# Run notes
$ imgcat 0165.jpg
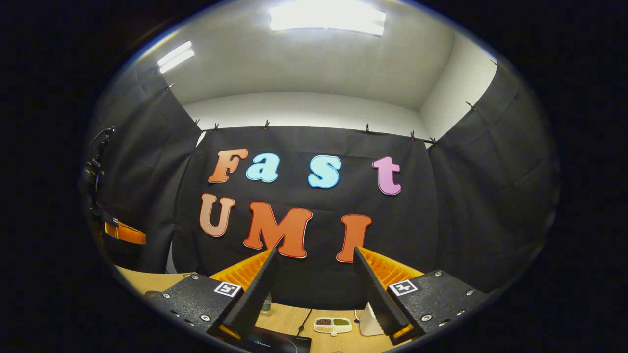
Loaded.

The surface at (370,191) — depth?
31.7 inches

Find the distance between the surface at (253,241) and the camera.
28.0 inches

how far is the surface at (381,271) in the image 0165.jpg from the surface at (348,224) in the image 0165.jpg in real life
26.5 inches

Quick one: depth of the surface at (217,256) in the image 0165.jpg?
26.6 inches

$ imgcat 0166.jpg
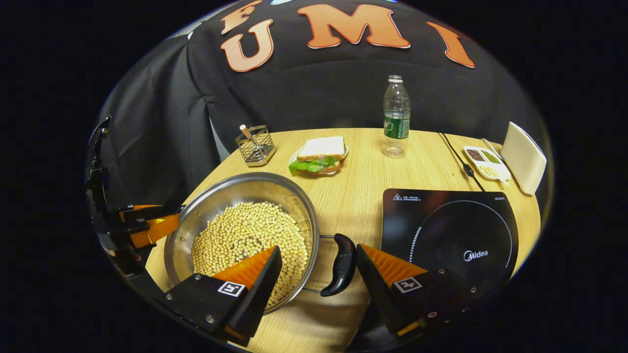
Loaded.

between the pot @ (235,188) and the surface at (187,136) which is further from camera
the surface at (187,136)

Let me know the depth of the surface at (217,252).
7.7 inches

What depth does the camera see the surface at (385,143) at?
13.8 inches

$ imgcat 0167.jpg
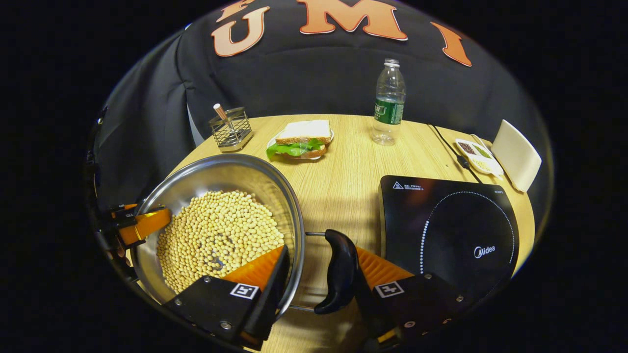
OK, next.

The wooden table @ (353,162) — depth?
11.5 inches

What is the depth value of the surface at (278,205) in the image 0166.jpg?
10.2 inches

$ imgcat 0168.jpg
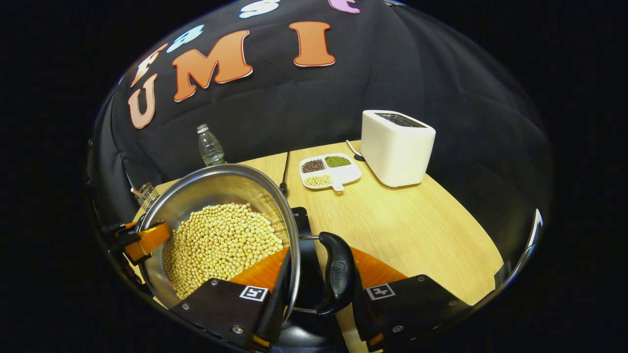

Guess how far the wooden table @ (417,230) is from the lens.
8.5 inches

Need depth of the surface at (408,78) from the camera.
17.6 inches

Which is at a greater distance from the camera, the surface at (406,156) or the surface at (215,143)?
the surface at (215,143)

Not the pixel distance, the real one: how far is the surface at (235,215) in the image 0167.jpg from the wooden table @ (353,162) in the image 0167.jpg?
9.1 inches

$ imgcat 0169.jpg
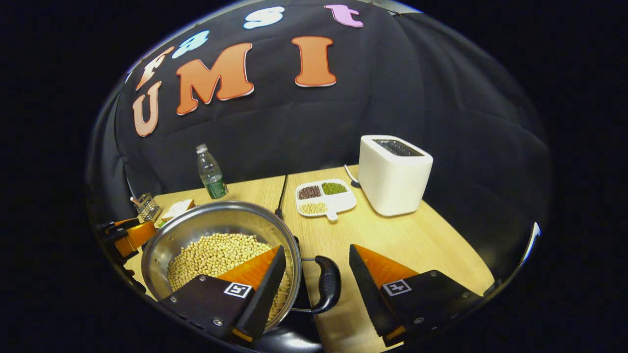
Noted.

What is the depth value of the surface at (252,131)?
21.1 inches

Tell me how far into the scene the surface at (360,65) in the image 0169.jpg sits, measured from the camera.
17.1 inches

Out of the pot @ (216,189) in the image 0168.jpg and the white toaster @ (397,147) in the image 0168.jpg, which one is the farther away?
the white toaster

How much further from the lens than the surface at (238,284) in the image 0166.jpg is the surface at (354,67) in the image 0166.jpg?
12.6 inches

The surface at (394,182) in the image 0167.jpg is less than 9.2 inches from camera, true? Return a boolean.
true

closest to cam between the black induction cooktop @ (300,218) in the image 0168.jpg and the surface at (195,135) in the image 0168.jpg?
the black induction cooktop @ (300,218) in the image 0168.jpg

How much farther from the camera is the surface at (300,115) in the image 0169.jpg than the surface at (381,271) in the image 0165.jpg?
17.4 inches

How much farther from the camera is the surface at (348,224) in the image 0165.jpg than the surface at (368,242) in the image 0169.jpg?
18.7 inches

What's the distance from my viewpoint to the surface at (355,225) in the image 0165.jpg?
28.9 inches

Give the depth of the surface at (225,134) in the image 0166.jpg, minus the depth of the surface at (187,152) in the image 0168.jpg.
7.2 inches

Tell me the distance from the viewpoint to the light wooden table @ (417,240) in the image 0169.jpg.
9.3 inches

